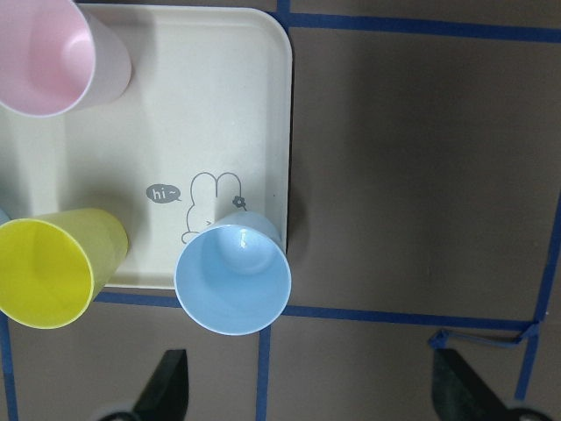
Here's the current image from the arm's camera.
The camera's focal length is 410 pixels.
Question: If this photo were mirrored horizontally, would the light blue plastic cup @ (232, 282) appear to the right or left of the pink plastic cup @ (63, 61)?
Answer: left

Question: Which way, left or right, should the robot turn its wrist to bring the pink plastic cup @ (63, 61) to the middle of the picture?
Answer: left

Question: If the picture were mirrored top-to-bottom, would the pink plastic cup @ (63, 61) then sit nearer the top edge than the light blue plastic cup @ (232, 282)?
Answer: no

